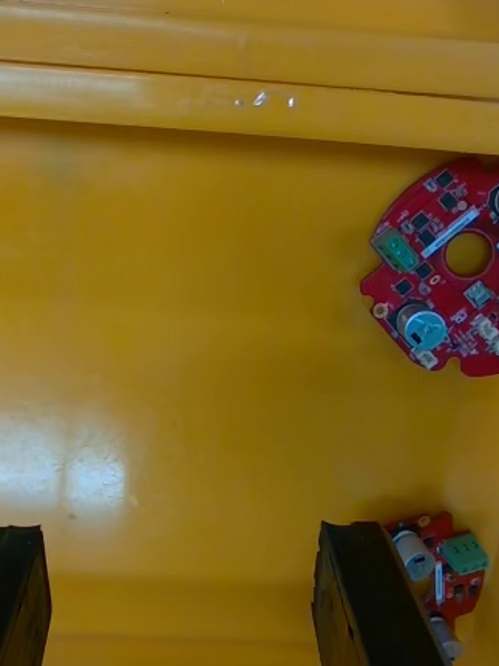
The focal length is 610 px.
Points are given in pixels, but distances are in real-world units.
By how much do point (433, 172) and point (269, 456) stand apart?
14.8cm

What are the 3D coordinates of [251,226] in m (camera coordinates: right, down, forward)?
(0.001, -0.044, 0.250)

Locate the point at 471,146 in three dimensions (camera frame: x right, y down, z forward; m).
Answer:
(0.066, -0.056, 0.182)

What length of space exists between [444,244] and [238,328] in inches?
3.64

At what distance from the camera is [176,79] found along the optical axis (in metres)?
0.164

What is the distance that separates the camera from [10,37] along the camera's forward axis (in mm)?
154

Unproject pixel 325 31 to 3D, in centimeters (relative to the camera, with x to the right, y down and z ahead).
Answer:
(2.2, -8.5, 16.6)

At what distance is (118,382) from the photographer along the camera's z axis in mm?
273

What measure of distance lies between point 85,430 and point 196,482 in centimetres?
5.9

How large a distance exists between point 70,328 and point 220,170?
3.70 inches

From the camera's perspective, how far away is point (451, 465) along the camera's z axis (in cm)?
31.1

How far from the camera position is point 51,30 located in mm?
155

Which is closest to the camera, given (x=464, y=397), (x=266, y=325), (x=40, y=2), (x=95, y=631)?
(x=40, y=2)

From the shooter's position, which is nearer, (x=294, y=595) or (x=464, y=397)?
(x=464, y=397)

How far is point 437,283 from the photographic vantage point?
26.2 centimetres

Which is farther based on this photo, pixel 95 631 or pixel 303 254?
pixel 95 631

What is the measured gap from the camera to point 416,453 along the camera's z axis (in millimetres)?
306

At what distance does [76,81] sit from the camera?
0.161 m

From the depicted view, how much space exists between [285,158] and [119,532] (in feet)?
0.645

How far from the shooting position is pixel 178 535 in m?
0.311

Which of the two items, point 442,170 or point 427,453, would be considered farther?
point 427,453

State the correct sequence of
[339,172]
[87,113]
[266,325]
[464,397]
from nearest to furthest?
[87,113] → [339,172] → [266,325] → [464,397]

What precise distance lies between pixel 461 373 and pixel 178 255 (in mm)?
140
